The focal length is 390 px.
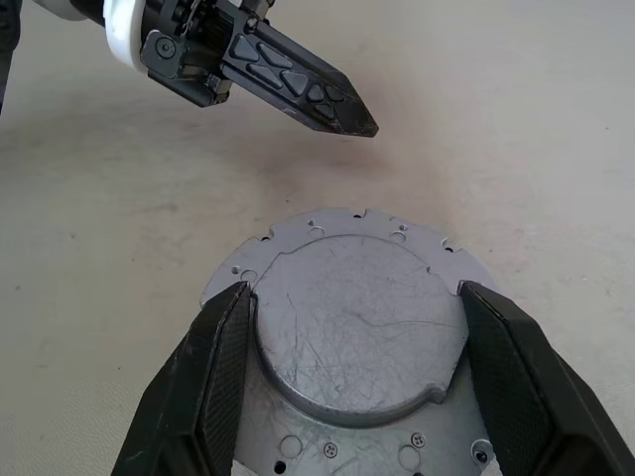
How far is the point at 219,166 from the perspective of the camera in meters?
0.207

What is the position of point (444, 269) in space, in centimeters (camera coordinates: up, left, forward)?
(-0.9, -3.8, 11.1)

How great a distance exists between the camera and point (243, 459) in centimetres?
8.2

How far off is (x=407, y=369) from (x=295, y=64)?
12.0cm

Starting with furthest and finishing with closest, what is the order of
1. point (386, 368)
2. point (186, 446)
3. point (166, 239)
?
1. point (166, 239)
2. point (386, 368)
3. point (186, 446)

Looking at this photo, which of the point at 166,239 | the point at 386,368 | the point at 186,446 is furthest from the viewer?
the point at 166,239

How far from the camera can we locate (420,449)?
0.081 metres

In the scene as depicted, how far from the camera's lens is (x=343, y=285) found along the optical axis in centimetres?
10.4

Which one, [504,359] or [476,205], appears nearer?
[504,359]

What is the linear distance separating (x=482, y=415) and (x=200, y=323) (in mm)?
65

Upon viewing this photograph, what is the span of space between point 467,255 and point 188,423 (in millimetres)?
89

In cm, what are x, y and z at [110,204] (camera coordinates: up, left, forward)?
(1.6, 10.4, 19.9)

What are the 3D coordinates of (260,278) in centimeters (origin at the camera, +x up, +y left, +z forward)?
(-1.2, 1.4, 10.7)

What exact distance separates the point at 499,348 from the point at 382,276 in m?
0.035

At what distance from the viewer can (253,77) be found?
15.6 centimetres

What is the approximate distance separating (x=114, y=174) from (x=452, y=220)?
0.582 feet

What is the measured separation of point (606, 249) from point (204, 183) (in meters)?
0.186

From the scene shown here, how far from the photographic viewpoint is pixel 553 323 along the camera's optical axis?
0.141 metres

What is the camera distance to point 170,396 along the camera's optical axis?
6.6cm

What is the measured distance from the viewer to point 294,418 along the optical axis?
0.282ft

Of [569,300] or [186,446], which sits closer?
[186,446]

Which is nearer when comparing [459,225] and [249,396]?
[249,396]

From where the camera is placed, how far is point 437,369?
0.089 metres
